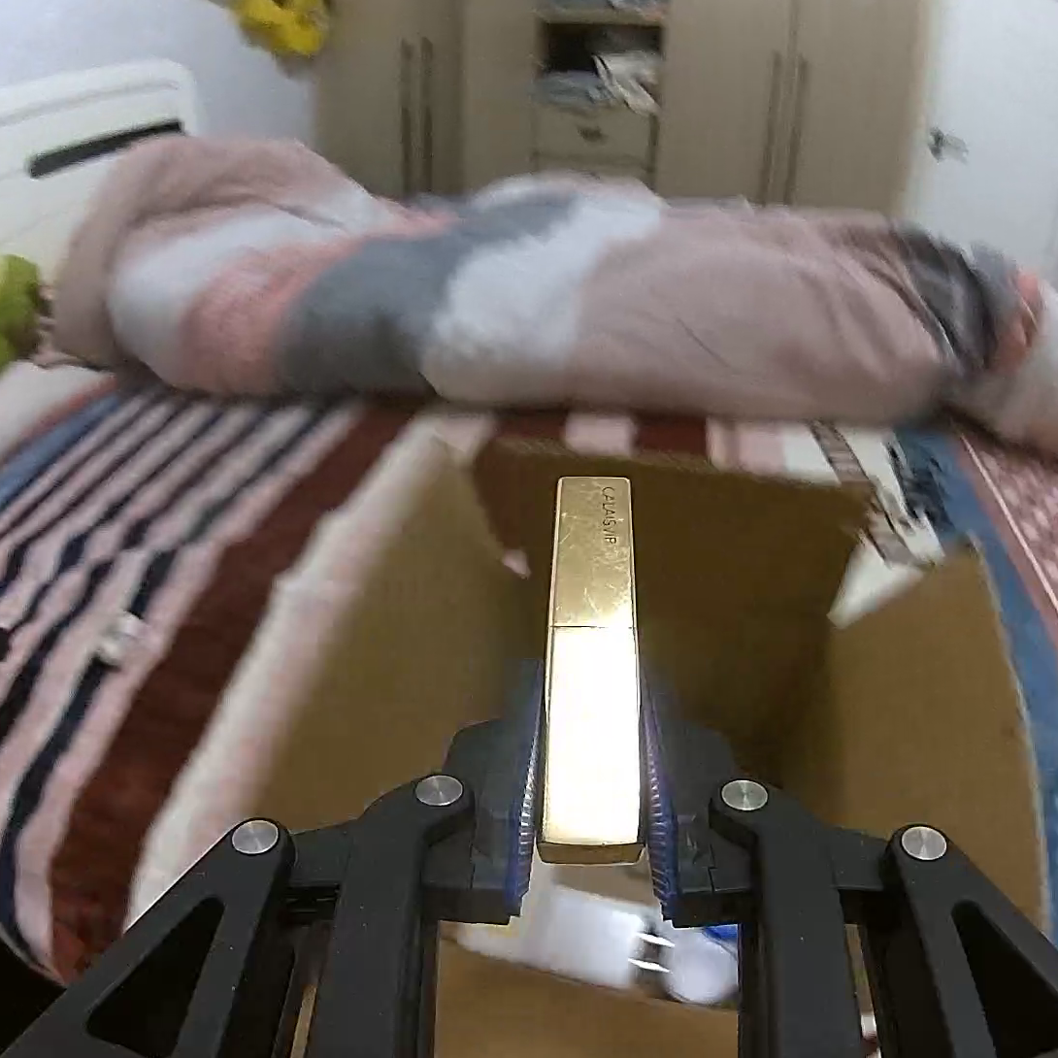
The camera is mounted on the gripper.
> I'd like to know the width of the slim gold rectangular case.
0.7 inches.
